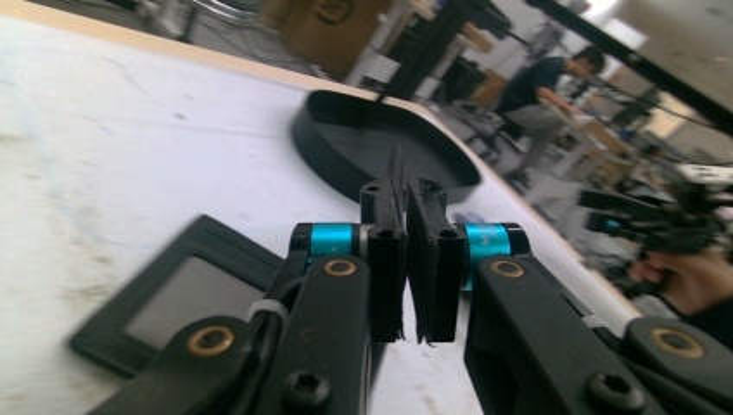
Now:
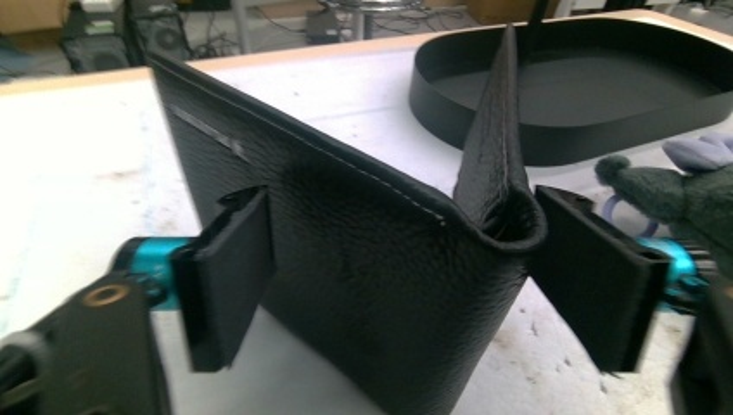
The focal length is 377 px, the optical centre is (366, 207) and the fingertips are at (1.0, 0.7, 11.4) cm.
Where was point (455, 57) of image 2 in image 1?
[326, 110]
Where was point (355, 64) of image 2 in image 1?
[239, 84]
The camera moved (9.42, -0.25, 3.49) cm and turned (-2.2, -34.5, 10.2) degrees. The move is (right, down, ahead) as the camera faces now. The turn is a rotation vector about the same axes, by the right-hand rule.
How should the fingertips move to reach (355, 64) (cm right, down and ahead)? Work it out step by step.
Same point in image 1: (239, 84)
Lens distortion: small
Corrected for the turn = (239, 84) rotated by (2.2, 34.5, -10.2) degrees = (451, 75)
Disparity in x = 451 - 355 = 96 px
Pixels from centre = 451 - 366 = 85 px
Depth = (focal length * move right - pixels from centre * move ahead) / disparity = (377 * 9.42 - 85 * 3.49) / 96 = (3551.34 - 296.65) / 96 = 3254.69 / 96 = 33.9 cm
Right of the camera = (x - centre x) * depth / focal length = (355 - 366) * 33.9 / 377 = -1.0 cm
Down from the camera = (y - centre y) * depth / focal length = (64 - 207) * 33.9 / 377 = -12.9 cm
From the fingertips = (right, down, depth) - fingertips = (-1.0, -12.9, 33.9) - (1.0, 0.7, 11.4) = (-2.0, -13.6, 22.5) cm
Between the fingers? no
